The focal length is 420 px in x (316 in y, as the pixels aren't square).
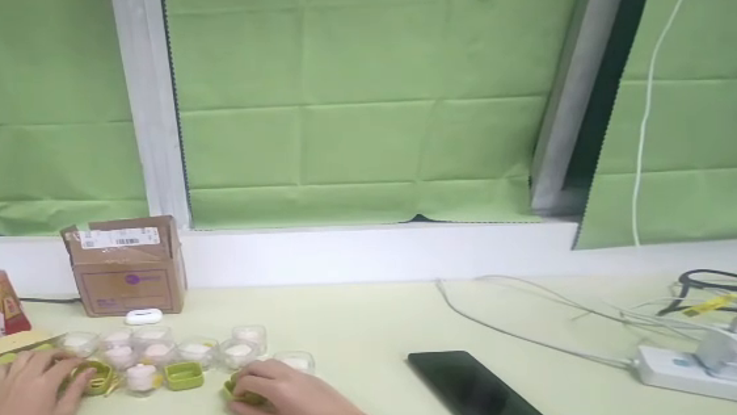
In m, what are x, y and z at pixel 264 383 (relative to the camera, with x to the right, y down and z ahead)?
(-0.091, 0.218, 0.356)

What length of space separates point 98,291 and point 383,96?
2.278 ft

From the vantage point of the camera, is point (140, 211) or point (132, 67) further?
point (140, 211)

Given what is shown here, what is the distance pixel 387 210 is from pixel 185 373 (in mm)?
659

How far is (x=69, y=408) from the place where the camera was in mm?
314

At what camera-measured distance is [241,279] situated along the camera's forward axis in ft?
2.87

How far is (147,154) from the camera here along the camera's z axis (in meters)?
0.78

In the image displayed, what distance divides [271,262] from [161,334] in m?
0.40

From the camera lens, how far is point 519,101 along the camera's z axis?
100.7 centimetres

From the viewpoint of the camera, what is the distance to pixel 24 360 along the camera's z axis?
325 millimetres

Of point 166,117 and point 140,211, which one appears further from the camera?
point 140,211

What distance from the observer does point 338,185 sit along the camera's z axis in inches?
36.98

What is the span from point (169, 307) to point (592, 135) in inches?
34.49

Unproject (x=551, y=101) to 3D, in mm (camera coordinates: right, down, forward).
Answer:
(309, -241, 1002)

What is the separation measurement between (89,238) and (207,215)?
0.994ft

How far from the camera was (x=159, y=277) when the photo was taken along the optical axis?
0.62 meters

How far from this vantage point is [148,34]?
0.74m

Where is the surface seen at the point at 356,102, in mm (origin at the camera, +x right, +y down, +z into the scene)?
(-36, -249, 886)

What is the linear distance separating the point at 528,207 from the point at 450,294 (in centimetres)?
34.2

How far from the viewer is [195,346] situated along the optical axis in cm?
47.3
